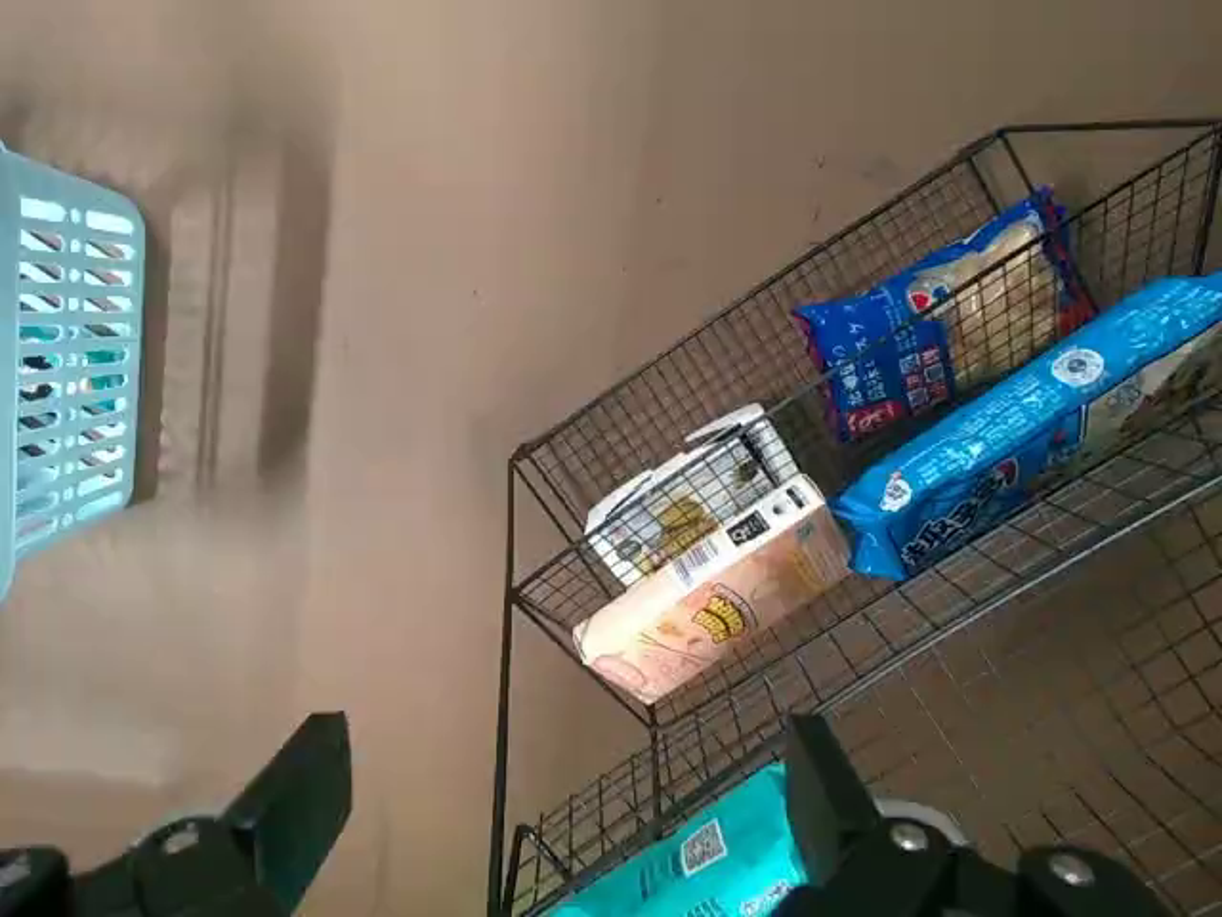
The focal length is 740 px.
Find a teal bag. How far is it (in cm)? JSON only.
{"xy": [688, 860], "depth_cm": 23.1}
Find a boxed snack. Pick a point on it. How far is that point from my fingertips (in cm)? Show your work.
Where the fingertips would meet: at (573, 721), depth ~ 15.6 cm
Boxed snack: at (715, 556), depth ~ 39.1 cm
Forward = object depth - fingertip depth = 39.1 - 15.6 = 23.5 cm
Right of the fingertips ~ 6.2 cm
Down from the fingertips ~ -0.4 cm
Distance = sqrt(forward**2 + right**2 + down**2) = sqrt(23.5**2 + 6.2**2 + (-0.4)**2) = 24.3 cm
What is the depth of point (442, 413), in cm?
58.6
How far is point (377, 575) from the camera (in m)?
0.613
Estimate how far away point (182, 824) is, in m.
0.098
